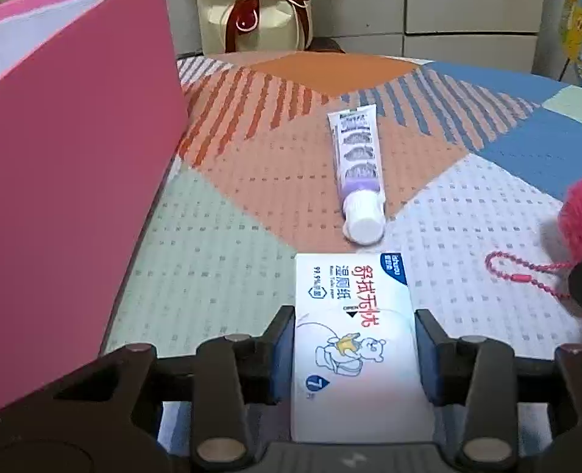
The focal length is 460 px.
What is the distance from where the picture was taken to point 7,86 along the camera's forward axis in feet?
0.376

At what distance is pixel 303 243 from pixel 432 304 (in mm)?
68

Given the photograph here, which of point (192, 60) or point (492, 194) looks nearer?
point (492, 194)

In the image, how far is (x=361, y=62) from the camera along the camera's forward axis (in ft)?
1.312

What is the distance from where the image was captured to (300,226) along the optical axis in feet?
0.735

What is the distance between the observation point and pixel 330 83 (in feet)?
1.164

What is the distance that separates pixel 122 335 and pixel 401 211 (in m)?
0.144

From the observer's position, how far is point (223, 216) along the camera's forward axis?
0.235 m

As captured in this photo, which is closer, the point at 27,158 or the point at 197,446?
the point at 197,446

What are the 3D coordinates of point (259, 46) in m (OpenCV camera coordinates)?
(-0.057, -0.307, 0.695)

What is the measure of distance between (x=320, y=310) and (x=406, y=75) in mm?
291

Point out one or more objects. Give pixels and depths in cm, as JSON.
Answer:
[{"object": "tall pink cardboard box", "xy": [17, 178], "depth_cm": 12.4}, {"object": "white-and-purple toothpaste tube", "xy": [360, 169], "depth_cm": 22.2}]

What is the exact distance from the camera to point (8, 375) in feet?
0.374

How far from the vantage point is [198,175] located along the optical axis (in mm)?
265

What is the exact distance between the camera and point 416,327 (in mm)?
139

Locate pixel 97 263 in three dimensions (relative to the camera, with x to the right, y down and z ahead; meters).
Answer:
(-0.081, 0.012, 0.179)

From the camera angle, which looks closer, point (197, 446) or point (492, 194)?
point (197, 446)
